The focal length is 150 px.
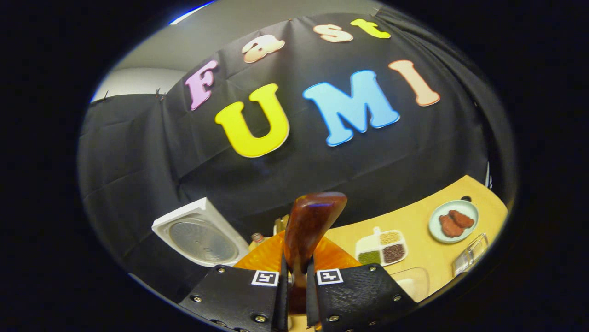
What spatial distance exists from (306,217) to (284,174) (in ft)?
1.901

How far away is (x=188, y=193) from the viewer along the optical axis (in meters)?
0.707

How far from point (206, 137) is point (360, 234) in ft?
2.895

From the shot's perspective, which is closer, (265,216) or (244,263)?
(244,263)

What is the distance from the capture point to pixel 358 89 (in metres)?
0.509

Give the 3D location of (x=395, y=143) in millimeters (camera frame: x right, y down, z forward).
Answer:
(420, -122, 516)

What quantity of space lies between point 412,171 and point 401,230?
1.014 feet

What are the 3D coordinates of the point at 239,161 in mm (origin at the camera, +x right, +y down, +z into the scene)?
(-272, -39, 677)

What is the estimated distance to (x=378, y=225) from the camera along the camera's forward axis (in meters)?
0.461

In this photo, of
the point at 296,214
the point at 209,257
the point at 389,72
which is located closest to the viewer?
the point at 296,214

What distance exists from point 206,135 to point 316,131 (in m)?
0.574

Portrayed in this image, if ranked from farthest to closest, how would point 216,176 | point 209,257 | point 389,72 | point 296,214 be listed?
point 216,176 > point 389,72 > point 209,257 > point 296,214

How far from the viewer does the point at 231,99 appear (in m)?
0.625

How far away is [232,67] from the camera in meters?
0.597

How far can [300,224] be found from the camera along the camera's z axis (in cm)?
7.3

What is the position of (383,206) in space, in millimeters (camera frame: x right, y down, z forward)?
(399, 193, 576)

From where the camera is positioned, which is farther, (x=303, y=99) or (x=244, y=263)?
(x=303, y=99)

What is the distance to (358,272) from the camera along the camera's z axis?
60 mm

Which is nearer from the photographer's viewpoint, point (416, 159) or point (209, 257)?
point (209, 257)

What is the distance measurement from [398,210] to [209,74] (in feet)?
4.253

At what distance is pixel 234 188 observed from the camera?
0.705m

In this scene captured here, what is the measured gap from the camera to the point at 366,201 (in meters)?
0.593

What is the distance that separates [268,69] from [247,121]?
321 mm
